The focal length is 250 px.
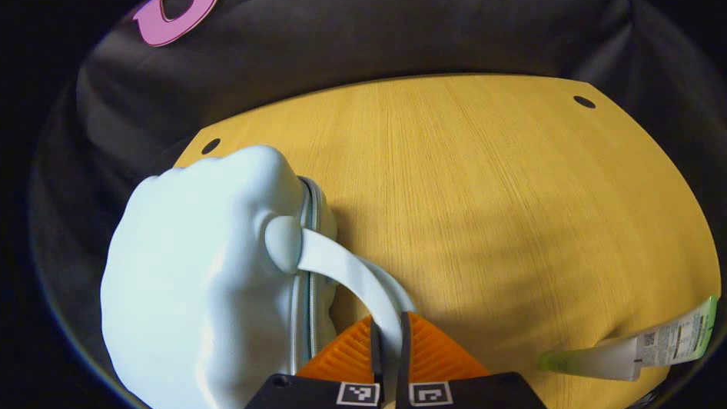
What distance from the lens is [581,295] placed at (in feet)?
0.44

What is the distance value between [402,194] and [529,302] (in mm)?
168

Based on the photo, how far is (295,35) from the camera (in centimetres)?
36.2

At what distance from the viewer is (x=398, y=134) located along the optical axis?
313mm

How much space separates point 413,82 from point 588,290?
1.526 feet

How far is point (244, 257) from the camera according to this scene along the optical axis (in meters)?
0.12

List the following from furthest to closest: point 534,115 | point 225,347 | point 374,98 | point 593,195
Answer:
point 374,98 > point 534,115 > point 593,195 > point 225,347

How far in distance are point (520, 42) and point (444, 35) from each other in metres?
0.18

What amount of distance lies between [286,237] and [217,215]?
0.157 ft

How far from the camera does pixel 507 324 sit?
146 millimetres

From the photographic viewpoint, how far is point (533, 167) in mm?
231

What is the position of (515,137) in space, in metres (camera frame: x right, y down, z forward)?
(0.196, -0.104, 0.267)

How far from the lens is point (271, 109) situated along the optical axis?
0.47 m

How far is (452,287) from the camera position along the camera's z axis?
178 millimetres

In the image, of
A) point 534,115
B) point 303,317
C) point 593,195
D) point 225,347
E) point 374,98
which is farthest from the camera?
point 374,98

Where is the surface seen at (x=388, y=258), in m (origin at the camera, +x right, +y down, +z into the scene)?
(0.021, 0.053, 0.208)

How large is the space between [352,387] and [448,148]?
0.28m

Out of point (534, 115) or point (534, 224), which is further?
point (534, 115)

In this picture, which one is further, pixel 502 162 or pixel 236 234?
pixel 502 162

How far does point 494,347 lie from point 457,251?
0.10m

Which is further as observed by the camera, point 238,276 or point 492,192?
point 492,192

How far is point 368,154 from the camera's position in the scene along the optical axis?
11.82 inches

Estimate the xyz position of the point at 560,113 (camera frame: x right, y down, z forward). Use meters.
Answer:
(0.318, -0.179, 0.283)
